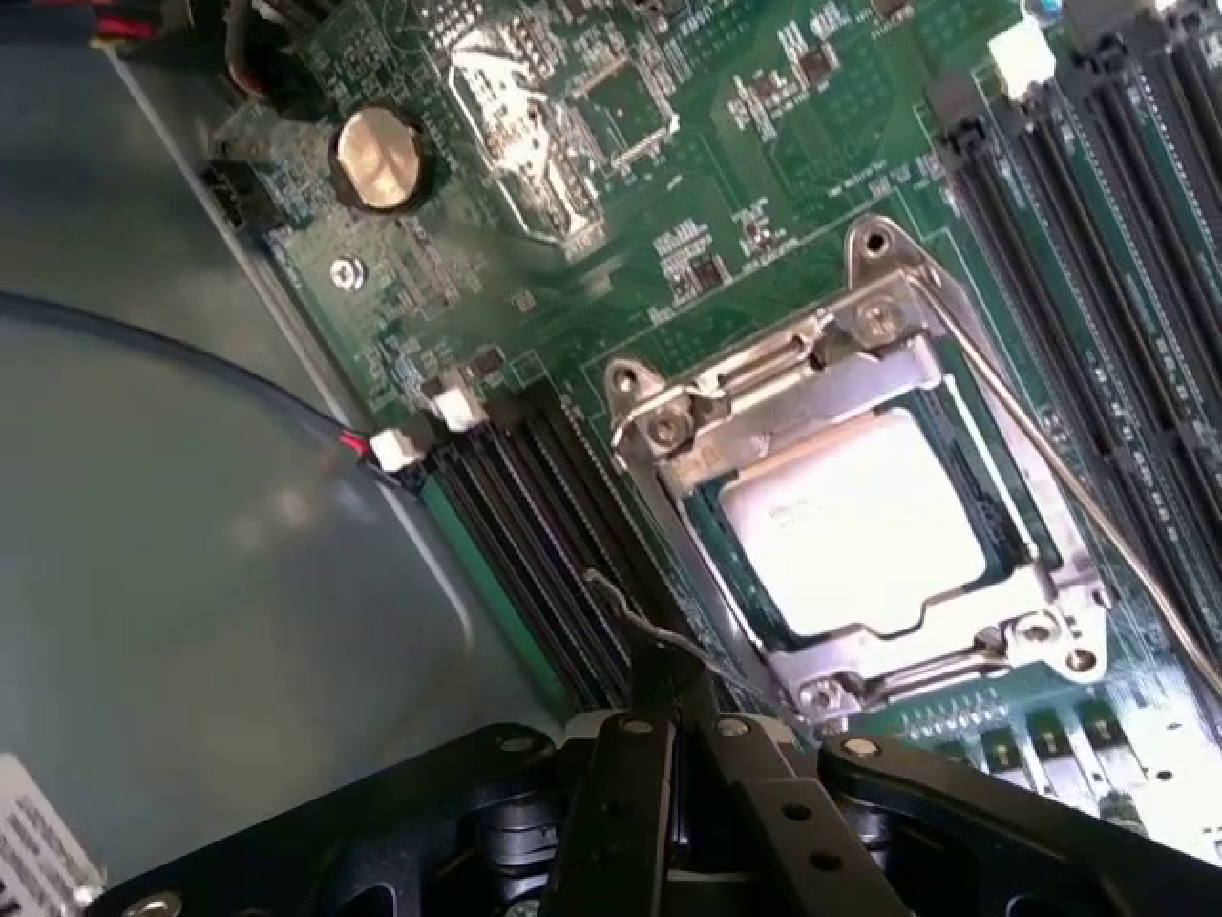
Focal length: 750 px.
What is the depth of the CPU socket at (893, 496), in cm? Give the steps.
True size ~ 7.5 cm
Edge pixels: (701, 605), (1016, 428)
Size in pixels = sqrt((1016 - 701)**2 + (605 - 428)**2) = 361 px
Depth = focal length * true size / size in pixels = 750 * 7.5 / 361 = 15.6 cm
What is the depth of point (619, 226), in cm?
15.2
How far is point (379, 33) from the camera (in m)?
0.154
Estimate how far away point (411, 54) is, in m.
0.154
